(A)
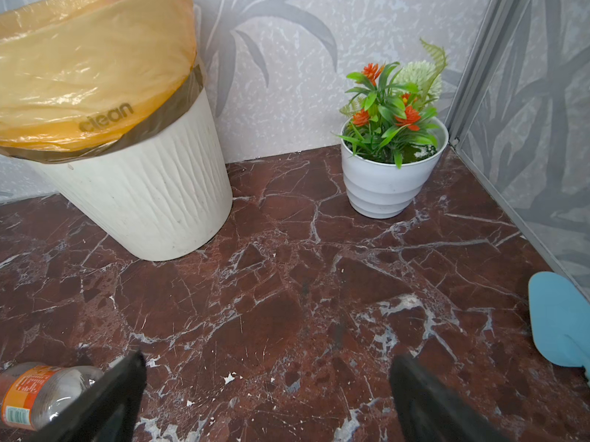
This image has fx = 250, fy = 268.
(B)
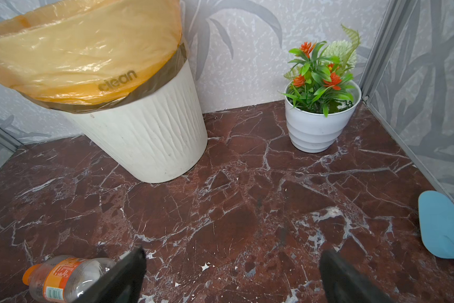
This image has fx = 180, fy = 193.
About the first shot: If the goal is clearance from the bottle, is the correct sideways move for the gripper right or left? right
